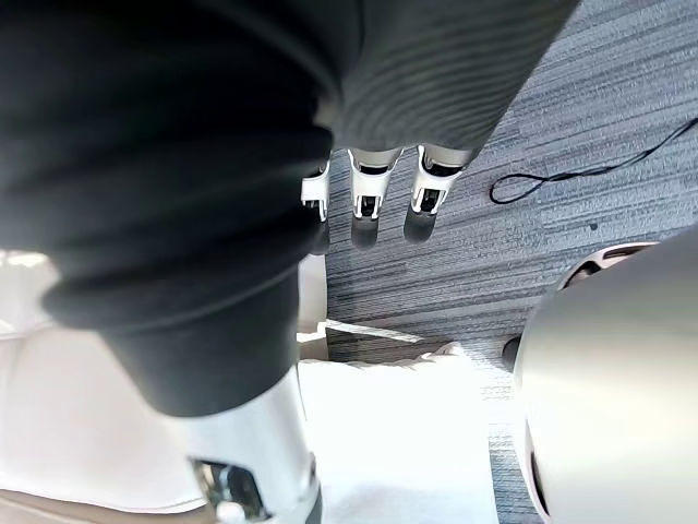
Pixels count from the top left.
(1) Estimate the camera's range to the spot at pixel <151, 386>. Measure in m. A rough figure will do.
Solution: roughly 0.06 m
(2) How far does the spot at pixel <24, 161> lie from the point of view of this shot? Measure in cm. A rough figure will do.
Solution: roughly 4 cm
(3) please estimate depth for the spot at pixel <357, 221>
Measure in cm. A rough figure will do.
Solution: roughly 17 cm
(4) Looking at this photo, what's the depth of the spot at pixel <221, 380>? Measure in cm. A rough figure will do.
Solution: roughly 6 cm
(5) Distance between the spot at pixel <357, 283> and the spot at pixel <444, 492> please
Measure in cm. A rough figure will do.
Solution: roughly 36 cm
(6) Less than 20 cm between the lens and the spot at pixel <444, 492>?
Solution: no
